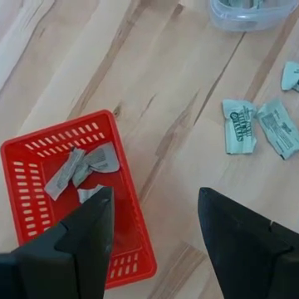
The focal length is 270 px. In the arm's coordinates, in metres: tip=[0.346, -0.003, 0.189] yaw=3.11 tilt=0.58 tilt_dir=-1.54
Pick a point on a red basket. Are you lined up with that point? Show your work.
Red basket: pixel (73, 195)
Going straight down, the gripper lands at: (150, 209)
Gap right in the picture ≈ -0.083 m
Gap up in the picture ≈ 0.014 m
Picture right, in the arm's axes = (cos(yaw), sin(yaw)) = (cos(3.11), sin(3.11)) = (-1.000, 0.032)
Picture up, in the arm's axes = (-sin(yaw), cos(yaw)) = (-0.032, -1.000)
Move = gap right · picture right + gap up · picture up = -0.083 · (-1.000, 0.032) + 0.014 · (-0.032, -1.000) = (0.083, -0.017) m
Target = tip + move = (0.346, -0.003) + (0.083, -0.017) = (0.429, -0.020) m
Length of the move = √(0.083² + (-0.017)²) = 0.085 m
Lined up (within 0.02 m)? 0.085 ≥ 0.02, so no
